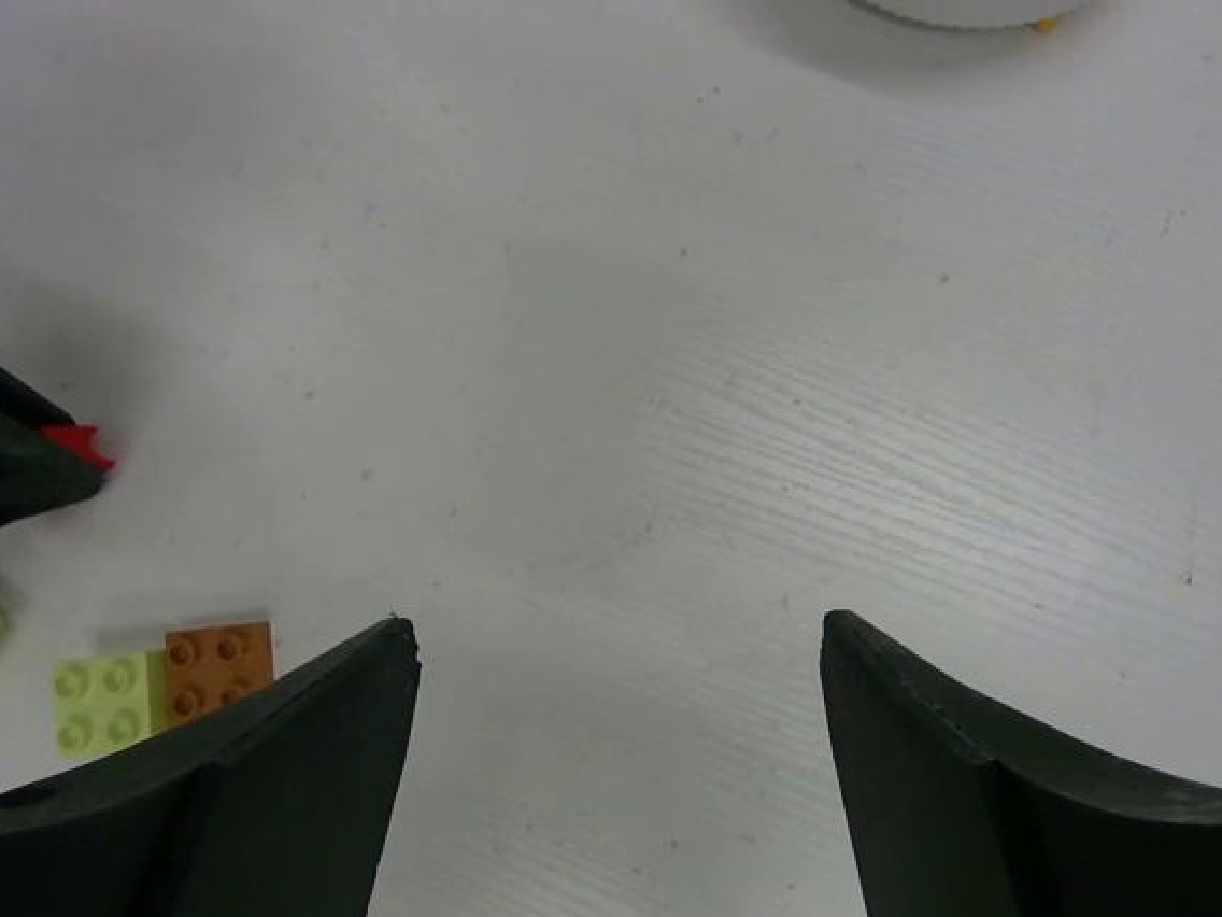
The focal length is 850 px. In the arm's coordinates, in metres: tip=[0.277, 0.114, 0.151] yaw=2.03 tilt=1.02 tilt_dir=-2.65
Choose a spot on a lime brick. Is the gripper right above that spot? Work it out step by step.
Lime brick: at (110, 698)
Where the gripper would land: (658, 638)
Offset right in the picture ≈ -0.172 m
Offset up in the picture ≈ -0.016 m
Picture right, in the arm's axes = (cos(yaw), sin(yaw)) = (cos(2.03), sin(2.03)) = (-0.443, 0.896)
Picture up, in the arm's axes = (-sin(yaw), cos(yaw)) = (-0.896, -0.443)
Move = offset right × picture right + offset up × picture up = -0.172 × (-0.443, 0.896) + (-0.016) × (-0.896, -0.443) = (0.091, -0.147) m
Goal = tip + move = (0.277, 0.114) + (0.091, -0.147) = (0.368, -0.033) m
Length of the move = √(0.091² + (-0.147)²) = 0.173 m
Lined up (within 0.02 m)? 0.173 ≥ 0.02, so no
